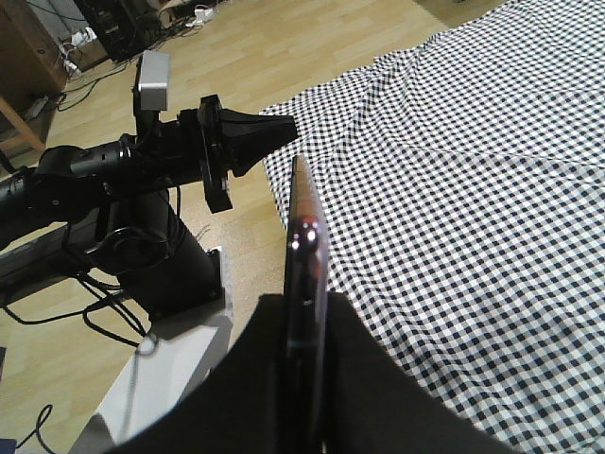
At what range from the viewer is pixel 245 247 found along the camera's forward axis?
1.73 meters

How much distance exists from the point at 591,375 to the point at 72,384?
144.3 centimetres

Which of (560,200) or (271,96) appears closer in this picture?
(560,200)

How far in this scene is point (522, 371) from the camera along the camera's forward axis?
2.110 ft

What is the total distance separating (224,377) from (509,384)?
0.66 m

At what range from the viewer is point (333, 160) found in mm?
1125

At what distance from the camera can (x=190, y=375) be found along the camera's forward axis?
0.48m

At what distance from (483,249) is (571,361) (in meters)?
0.25

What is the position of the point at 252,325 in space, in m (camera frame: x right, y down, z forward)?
(-0.012, 0.025, 0.104)

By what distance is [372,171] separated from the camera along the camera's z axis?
41.62 inches

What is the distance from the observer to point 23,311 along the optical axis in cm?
184.7

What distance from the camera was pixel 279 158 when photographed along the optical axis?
120.4cm

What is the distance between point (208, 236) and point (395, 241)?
42.50 inches

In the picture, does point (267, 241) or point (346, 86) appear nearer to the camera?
point (346, 86)

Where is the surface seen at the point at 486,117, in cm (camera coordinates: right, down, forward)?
(41.2, -21.8, 106.9)

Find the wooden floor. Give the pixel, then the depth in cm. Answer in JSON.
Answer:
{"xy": [312, 48], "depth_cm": 267.2}

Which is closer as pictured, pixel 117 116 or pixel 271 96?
pixel 271 96

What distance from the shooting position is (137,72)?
40.3 cm
